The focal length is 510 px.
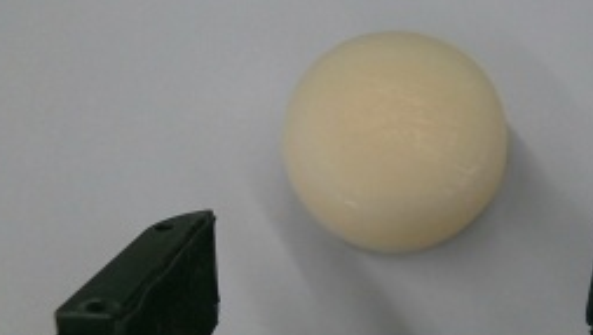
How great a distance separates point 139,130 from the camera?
19.3 cm

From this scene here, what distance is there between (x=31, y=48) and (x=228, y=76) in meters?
0.082

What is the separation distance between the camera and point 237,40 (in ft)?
0.665

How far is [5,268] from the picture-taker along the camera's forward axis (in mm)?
179

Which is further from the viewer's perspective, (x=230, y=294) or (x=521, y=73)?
(x=521, y=73)

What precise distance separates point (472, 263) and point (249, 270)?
72 mm

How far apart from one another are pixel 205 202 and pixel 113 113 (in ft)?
0.171

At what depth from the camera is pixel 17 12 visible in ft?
0.739

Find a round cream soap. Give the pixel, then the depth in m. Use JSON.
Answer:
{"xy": [394, 139], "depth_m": 0.142}

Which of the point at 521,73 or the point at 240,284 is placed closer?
the point at 240,284

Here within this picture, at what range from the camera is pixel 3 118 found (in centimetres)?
20.4

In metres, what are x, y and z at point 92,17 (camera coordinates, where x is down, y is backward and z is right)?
(-0.060, -0.218, -0.081)

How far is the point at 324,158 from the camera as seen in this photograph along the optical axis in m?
0.145

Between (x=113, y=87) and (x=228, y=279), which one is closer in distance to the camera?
(x=228, y=279)

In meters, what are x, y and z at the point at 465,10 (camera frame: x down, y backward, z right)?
(-0.062, -0.198, 0.067)

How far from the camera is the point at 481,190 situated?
13.9 cm

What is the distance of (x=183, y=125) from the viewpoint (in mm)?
191

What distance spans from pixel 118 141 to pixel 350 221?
0.096m
